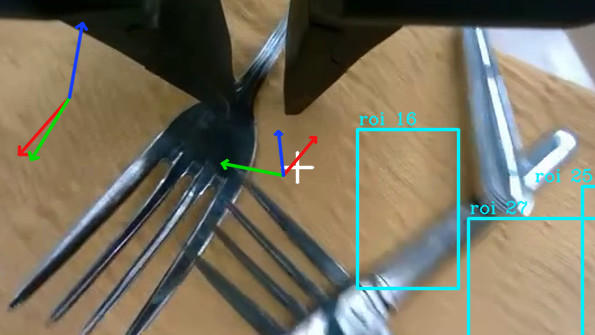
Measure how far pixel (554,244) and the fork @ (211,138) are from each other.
12.8 centimetres
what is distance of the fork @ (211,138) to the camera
10.5 centimetres
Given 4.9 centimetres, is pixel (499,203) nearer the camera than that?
no
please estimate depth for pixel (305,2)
6.1 centimetres
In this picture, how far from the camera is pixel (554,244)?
13.4 centimetres
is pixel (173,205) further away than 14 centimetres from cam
no
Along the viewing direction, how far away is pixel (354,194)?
11.5 centimetres
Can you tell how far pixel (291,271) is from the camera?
10.4 centimetres
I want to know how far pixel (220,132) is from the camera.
10.6 centimetres
